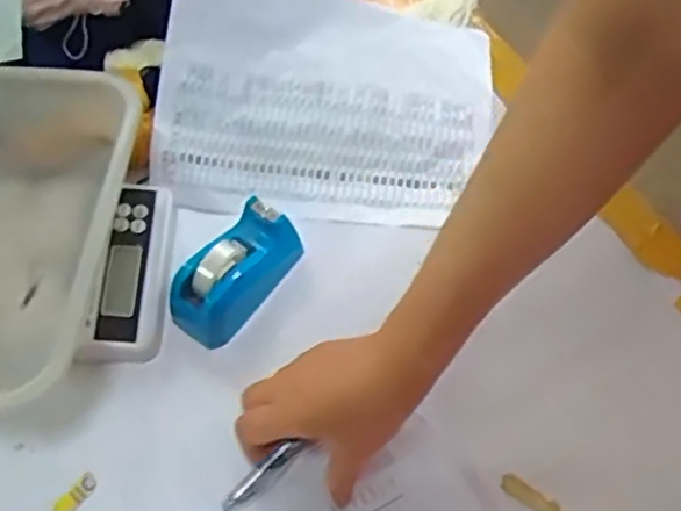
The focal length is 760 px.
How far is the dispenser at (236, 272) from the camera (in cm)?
59.6
